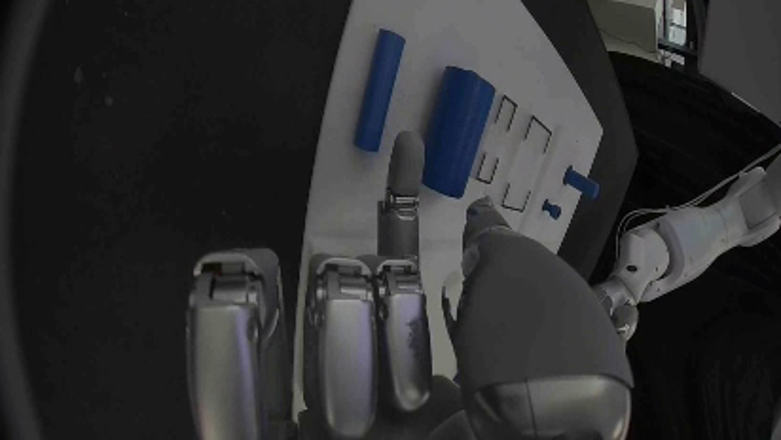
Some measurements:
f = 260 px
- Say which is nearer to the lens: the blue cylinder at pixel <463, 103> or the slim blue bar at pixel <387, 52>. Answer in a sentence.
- In the comparison between the blue cylinder at pixel <463, 103> and the slim blue bar at pixel <387, 52>, the closer to the camera is the slim blue bar.
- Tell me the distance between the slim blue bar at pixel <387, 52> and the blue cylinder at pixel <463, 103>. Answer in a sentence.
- From the slim blue bar at pixel <387, 52> to the blue cylinder at pixel <463, 103> it is 0.047 m.
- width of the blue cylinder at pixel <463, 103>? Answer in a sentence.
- The true width of the blue cylinder at pixel <463, 103> is 0.029 m.
